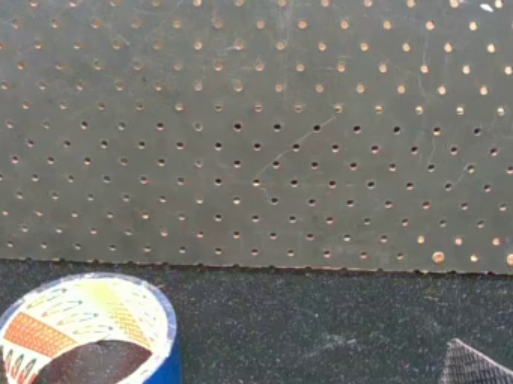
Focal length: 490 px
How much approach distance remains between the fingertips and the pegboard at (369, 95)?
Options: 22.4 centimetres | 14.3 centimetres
22.4 centimetres
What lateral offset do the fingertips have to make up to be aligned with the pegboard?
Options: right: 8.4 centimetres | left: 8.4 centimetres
right: 8.4 centimetres
